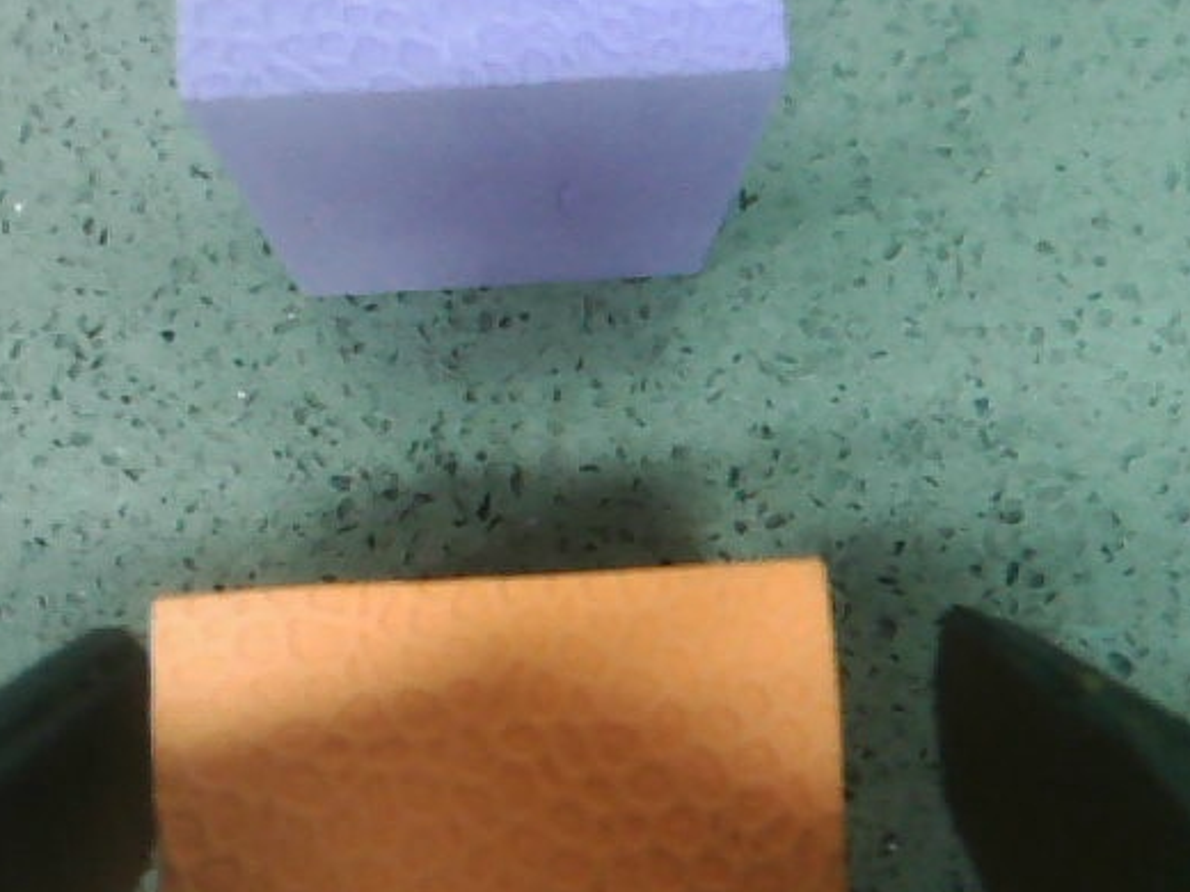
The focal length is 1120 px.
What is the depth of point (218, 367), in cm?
16.4
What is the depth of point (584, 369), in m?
0.16
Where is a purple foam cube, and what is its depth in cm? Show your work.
Location: (486, 106)
Opposite edges: (191, 118), (767, 118)
Span in pixels = 767 − 191 = 576 px
True span ≈ 5.9 cm
Depth = focal length × true span ÷ span in pixels = 1120 × 5.9 ÷ 576 = 11.5 cm
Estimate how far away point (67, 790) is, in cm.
8.3
